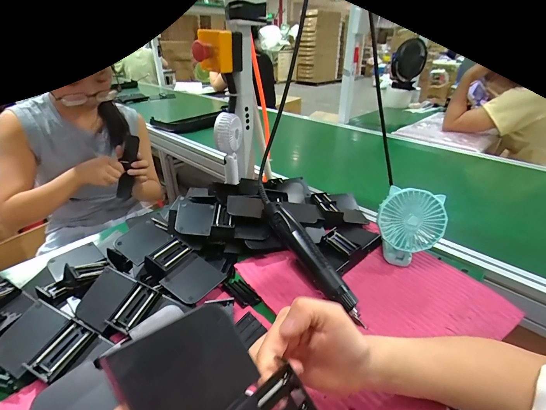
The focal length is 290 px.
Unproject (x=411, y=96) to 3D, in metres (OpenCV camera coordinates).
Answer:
(0.773, -0.607, 1.606)

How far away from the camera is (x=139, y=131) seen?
894mm

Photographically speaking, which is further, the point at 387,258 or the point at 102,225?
the point at 102,225

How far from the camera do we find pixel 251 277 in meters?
0.464

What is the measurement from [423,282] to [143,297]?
416 mm

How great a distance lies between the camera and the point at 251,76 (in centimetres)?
67.2

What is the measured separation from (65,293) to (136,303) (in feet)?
0.403

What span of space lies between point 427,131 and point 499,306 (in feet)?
3.365

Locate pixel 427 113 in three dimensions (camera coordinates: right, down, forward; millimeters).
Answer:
(840, -496, 1565)

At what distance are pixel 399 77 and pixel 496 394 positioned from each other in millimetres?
1727

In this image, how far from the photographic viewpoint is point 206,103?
211.1 cm

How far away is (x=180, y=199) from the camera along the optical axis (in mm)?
586

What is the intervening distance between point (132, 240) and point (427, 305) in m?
0.447

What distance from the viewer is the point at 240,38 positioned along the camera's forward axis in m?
0.597

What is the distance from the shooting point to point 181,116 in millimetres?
2184

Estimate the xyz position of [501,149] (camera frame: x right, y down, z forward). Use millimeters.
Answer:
(964, -235, 1212)

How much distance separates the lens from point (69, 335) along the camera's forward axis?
33.6 centimetres

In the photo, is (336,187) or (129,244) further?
(336,187)

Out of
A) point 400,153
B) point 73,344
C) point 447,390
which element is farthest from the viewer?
point 400,153

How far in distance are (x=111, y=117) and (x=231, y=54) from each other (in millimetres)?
421

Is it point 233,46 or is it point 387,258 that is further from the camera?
point 233,46

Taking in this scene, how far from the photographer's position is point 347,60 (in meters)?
1.222

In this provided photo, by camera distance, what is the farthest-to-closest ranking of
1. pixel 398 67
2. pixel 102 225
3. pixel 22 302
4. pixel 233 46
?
1. pixel 398 67
2. pixel 102 225
3. pixel 233 46
4. pixel 22 302
